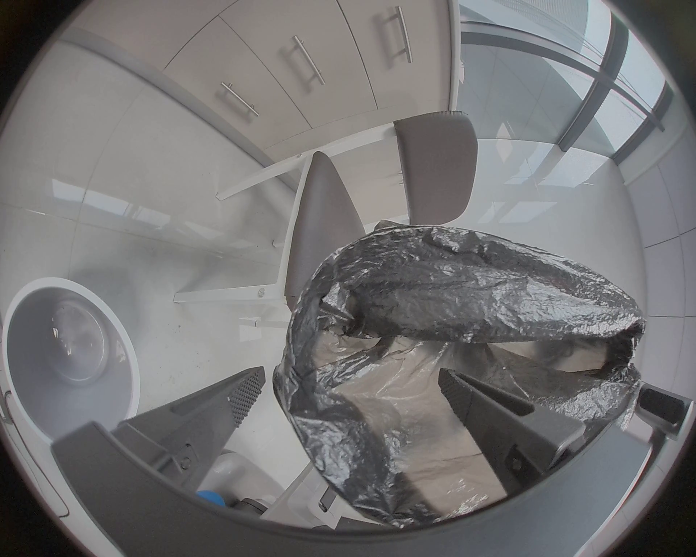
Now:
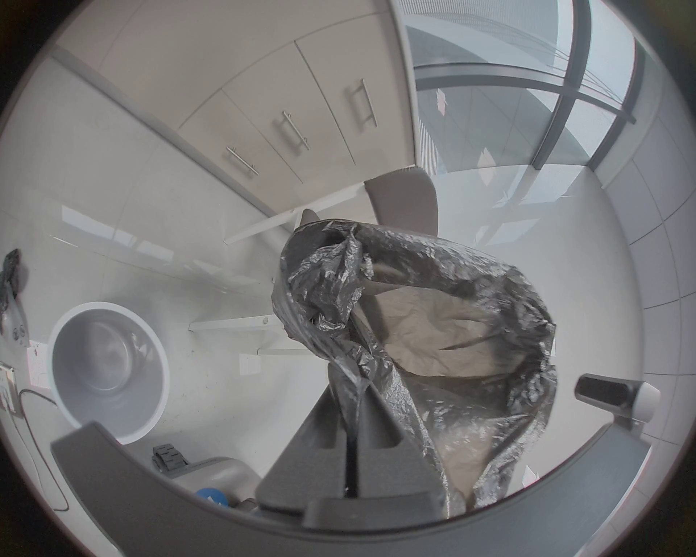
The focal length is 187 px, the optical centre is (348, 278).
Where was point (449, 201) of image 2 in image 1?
hidden
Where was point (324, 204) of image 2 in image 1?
[340, 147]
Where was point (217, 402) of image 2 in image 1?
[211, 382]
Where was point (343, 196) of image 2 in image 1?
[365, 138]
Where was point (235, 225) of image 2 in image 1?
[230, 178]
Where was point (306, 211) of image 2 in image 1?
[317, 154]
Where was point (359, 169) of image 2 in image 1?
[380, 115]
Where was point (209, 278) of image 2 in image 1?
[198, 240]
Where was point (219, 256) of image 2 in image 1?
[210, 214]
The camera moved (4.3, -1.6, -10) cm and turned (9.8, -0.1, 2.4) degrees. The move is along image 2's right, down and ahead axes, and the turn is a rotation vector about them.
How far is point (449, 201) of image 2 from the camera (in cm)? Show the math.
In image 1: hidden, so can't triangulate
Depth by eye ≈ 137.8 cm
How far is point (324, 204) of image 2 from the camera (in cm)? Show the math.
In image 1: (340, 147)
Lens distortion: too large to triangulate
Depth by eye ≈ 53.0 cm
